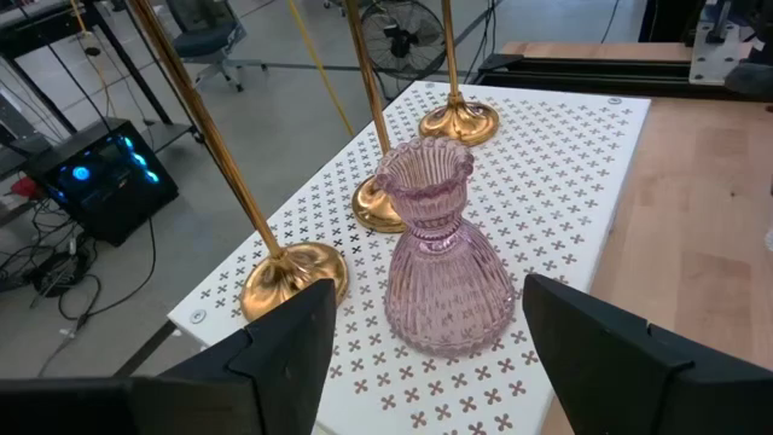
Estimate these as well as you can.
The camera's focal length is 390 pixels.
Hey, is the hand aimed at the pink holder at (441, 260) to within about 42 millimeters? yes
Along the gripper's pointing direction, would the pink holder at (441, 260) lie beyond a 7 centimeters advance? no
